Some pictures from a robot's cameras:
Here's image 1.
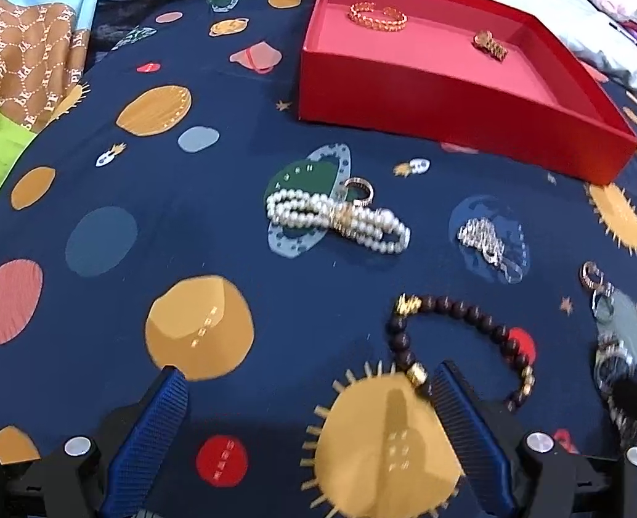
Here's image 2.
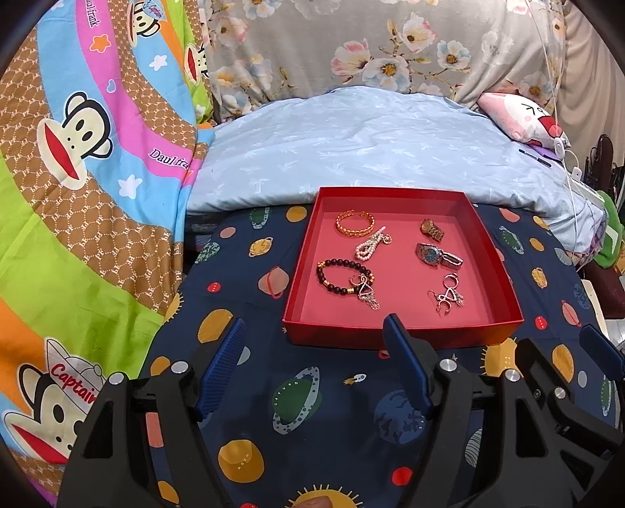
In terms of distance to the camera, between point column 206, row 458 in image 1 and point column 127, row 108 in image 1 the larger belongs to point column 127, row 108 in image 1.
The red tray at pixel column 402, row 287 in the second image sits 277 mm from the camera.
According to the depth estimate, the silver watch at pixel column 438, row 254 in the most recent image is 283 mm from the camera.
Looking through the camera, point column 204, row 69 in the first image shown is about 254 mm away.
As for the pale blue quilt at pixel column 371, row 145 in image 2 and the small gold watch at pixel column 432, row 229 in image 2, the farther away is the pale blue quilt.
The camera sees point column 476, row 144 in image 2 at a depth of 534 mm.
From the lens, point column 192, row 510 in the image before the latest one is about 111 mm away.
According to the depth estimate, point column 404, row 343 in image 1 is 151 mm from the camera.
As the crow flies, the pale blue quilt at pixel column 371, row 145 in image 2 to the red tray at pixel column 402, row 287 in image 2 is 384 mm.
